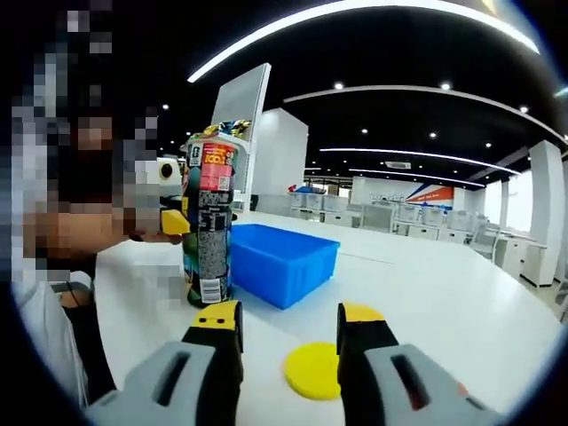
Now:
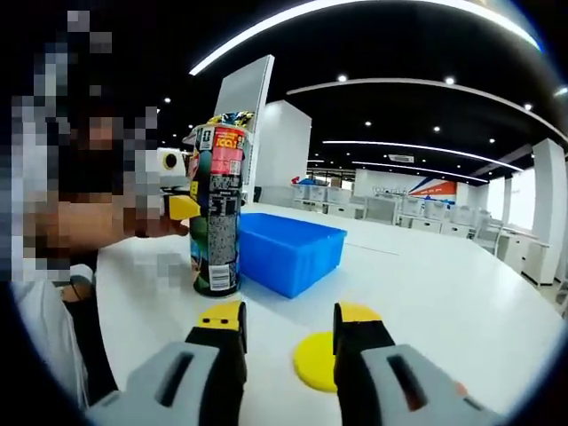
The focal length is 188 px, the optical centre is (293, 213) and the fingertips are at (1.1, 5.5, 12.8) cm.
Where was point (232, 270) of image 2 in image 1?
[223, 284]
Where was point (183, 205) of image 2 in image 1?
[174, 221]
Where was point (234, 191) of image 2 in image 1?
[224, 207]
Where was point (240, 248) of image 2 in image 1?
[231, 262]
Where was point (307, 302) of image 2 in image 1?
[300, 313]
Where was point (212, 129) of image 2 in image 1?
[201, 145]
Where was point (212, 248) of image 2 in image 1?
[203, 263]
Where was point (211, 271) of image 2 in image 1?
[202, 284]
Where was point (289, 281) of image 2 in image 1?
[282, 293]
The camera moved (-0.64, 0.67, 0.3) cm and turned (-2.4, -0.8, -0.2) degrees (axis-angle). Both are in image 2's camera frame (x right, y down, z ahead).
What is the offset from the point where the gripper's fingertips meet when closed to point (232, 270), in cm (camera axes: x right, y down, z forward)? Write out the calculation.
Same point in image 1: (223, 284)
Lens distortion: small
Without the rotation = (223, 284) rotated by (2.4, 0.8, 0.2) degrees = (227, 275)
Shift in x = 227 − 232 = -5 px, too small to triangulate
Depth ≈ 21.0 cm
Right of the camera ≈ -7.4 cm
Down from the camera ≈ 6.8 cm
From the fingertips = (right, down, depth) − fingertips = (-7.4, 6.8, 21.0) − (1.1, 5.5, 12.8) = (-8.5, 1.3, 8.2) cm
Is that point where the fingertips would close? no
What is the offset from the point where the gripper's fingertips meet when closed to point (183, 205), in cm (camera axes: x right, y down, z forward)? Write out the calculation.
Same point in image 1: (174, 221)
Lens distortion: too large to triangulate
Depth ≈ 18.1 cm
Right of the camera ≈ -12.2 cm
Down from the camera ≈ -0.9 cm
From the fingertips = (right, down, depth) − fingertips = (-12.2, -0.9, 18.1) − (1.1, 5.5, 12.8) = (-13.3, -6.4, 5.3) cm
Is that point where the fingertips would close? no
